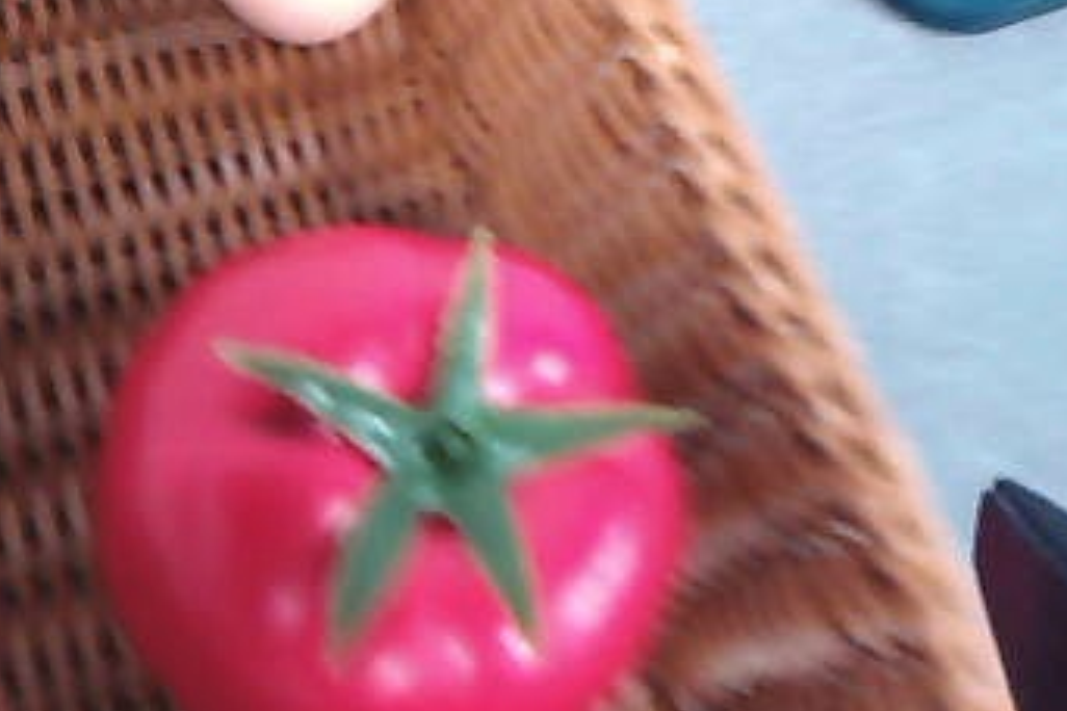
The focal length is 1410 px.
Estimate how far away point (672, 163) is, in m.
0.23
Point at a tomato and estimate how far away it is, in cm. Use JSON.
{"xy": [382, 590], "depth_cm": 17.1}
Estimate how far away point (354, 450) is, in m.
0.18
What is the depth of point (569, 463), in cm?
18.6
